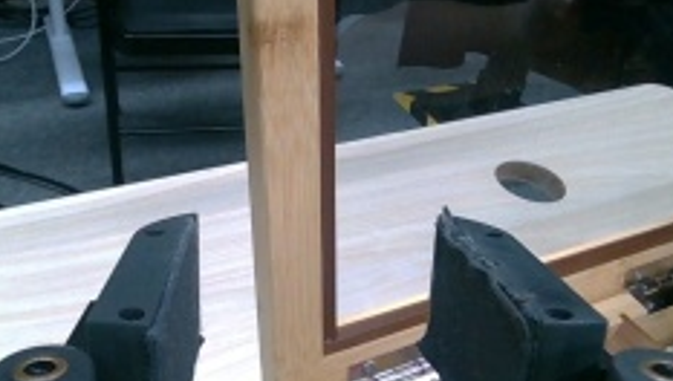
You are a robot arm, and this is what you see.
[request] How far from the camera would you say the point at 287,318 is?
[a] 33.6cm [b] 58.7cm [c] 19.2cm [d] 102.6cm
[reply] c
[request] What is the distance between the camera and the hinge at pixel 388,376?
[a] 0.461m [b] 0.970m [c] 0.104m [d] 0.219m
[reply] d
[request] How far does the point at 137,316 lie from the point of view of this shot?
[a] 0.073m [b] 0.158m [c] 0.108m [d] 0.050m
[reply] a
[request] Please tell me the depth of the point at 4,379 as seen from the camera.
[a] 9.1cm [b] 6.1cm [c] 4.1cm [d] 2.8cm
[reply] b
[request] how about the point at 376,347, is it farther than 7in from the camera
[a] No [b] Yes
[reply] b
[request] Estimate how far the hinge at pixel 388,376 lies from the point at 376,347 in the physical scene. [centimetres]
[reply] 1.2cm
